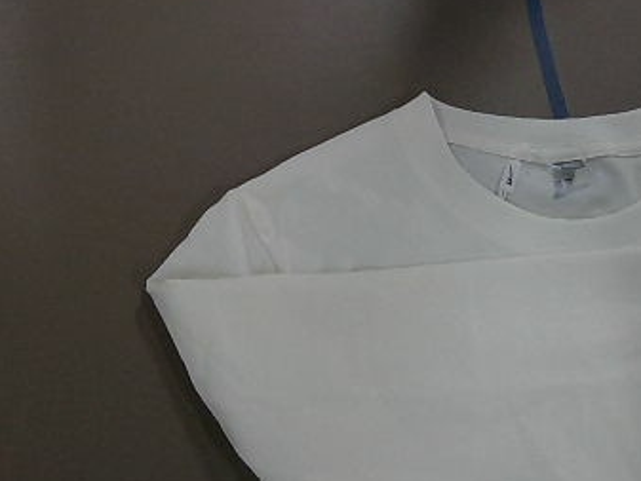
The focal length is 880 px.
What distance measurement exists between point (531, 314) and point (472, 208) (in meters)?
0.07

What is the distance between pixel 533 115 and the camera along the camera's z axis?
0.53m

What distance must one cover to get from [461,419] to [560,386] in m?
0.06

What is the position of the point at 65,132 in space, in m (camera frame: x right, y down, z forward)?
(-0.135, -0.057, 0.464)

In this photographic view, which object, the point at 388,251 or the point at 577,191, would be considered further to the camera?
the point at 577,191

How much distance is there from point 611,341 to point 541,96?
0.15 meters

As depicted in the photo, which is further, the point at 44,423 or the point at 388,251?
the point at 388,251

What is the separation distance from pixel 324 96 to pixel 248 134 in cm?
5.2

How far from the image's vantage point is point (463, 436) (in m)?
0.46

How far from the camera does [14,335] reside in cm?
42.5

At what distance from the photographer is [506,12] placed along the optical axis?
55.3 centimetres

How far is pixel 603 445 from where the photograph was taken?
47.5 centimetres

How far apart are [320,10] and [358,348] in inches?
8.03

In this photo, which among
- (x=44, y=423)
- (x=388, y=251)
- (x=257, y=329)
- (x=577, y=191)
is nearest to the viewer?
(x=44, y=423)

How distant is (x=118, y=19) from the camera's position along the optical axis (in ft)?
1.61

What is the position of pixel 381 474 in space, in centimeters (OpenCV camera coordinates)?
(3.0, 11.5, 44.3)

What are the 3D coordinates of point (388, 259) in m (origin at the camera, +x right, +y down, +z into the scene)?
(0.037, 0.010, 0.481)

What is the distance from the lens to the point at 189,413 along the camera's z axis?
0.43 meters

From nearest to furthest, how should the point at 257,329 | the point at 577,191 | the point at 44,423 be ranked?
1. the point at 44,423
2. the point at 257,329
3. the point at 577,191

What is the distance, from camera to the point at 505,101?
0.53 m

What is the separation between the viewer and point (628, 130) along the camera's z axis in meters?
0.55

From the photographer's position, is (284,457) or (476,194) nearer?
(284,457)

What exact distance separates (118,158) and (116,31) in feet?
0.26
